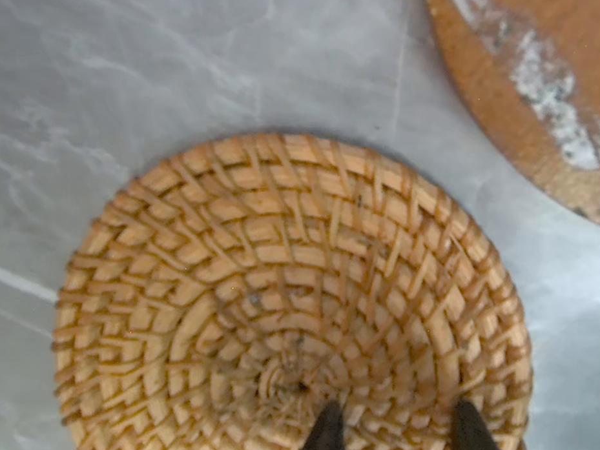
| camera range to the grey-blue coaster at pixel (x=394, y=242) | Not in this picture. |
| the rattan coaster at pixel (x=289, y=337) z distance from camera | 10.1 centimeters. |
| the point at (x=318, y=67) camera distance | 8.5 centimeters. |
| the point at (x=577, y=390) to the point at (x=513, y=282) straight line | 3.1 centimeters. |
